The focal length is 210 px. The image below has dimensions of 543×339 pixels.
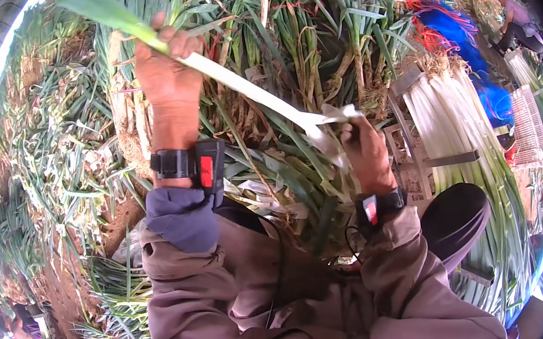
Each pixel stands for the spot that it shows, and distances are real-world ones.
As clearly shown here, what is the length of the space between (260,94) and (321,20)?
954 millimetres

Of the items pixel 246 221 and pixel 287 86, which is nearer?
pixel 246 221

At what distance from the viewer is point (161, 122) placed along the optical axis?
0.23m

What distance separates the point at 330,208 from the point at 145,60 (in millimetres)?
505

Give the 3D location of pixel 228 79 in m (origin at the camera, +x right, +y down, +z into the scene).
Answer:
(-0.059, -0.126, 0.266)

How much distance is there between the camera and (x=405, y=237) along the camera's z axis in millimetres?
275

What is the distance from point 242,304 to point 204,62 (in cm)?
40.3

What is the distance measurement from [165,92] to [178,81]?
23 millimetres

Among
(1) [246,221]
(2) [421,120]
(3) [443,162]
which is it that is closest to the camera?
(1) [246,221]

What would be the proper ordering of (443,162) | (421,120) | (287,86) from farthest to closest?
(287,86)
(421,120)
(443,162)

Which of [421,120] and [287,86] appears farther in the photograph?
[287,86]

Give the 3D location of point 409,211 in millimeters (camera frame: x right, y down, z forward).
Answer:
(237, 69, 295)

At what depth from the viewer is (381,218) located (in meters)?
0.30

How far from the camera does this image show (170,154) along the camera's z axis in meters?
0.23

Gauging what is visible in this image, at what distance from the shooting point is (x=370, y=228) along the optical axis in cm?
31.4

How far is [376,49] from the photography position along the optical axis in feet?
2.68

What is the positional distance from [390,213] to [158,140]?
36.2 cm

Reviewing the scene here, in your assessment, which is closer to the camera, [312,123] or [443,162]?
[312,123]

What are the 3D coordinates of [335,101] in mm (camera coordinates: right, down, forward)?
(260, -276, 786)

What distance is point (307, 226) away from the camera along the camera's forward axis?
0.56m

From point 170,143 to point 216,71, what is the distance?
114 millimetres

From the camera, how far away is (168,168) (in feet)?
0.76

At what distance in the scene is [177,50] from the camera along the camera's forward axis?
0.21 m
